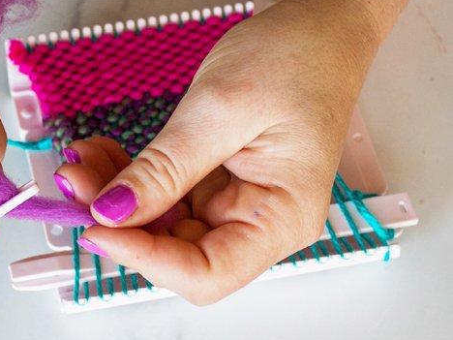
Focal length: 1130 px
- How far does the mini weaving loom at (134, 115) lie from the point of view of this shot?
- Approximately 516 mm.
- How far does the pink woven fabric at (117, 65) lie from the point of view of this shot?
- Depth: 527 mm.
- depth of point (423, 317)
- The camera is 482 mm from point (423, 317).
